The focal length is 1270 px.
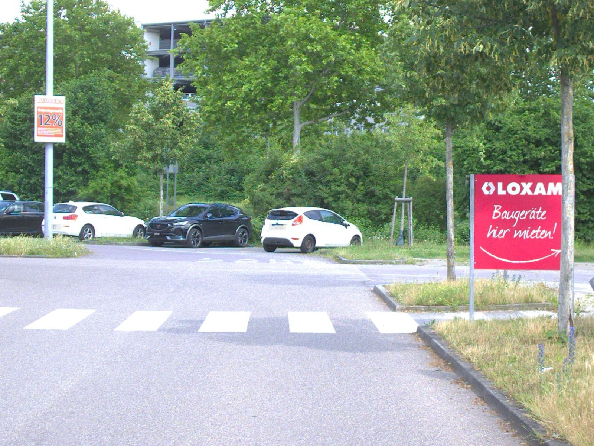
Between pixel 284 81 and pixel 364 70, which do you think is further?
pixel 284 81

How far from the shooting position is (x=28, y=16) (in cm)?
6530

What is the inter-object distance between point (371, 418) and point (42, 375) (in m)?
3.18

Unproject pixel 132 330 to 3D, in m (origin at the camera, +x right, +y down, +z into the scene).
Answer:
(-1.83, 1.20, 14.17)

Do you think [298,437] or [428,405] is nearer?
[298,437]

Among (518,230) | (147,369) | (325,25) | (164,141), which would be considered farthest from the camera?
(325,25)

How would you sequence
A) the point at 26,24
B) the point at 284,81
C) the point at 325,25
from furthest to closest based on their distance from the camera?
the point at 26,24 > the point at 284,81 > the point at 325,25

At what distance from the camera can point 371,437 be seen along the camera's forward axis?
805 centimetres

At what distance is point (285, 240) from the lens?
39519mm

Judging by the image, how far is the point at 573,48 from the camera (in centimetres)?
1099

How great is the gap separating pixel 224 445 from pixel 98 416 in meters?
1.32

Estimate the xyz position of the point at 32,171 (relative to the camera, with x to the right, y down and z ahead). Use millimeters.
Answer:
(-12103, -2351, 58080)

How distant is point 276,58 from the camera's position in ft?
191

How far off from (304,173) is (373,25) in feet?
38.0

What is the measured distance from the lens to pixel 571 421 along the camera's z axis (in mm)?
7652

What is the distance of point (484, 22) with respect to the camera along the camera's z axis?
37.0ft

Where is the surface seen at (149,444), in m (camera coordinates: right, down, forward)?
(-0.90, 1.35, 7.81)

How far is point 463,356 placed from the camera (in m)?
11.6

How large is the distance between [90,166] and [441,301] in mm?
41769

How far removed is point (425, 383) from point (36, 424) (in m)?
3.48

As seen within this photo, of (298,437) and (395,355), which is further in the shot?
(395,355)

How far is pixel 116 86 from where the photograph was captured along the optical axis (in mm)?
58392

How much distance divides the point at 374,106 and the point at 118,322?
48451 mm
